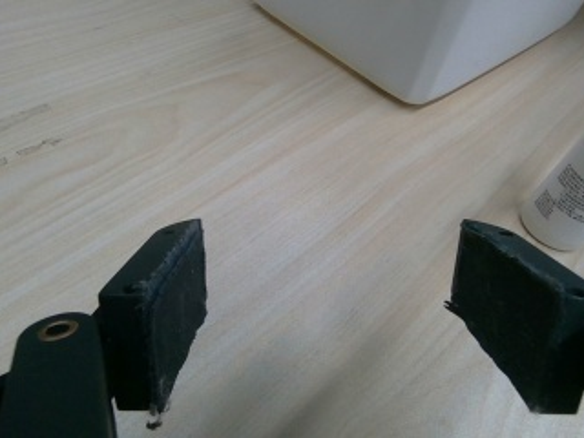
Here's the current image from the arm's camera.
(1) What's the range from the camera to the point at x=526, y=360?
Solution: Approximately 75 millimeters.
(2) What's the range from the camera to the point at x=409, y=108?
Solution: Approximately 227 millimeters.
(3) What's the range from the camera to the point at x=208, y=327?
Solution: Approximately 138 millimeters.
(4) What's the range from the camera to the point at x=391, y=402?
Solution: Approximately 129 millimeters.
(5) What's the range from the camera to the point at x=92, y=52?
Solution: Approximately 229 millimeters.
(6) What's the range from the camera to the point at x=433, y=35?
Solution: Approximately 189 millimeters.
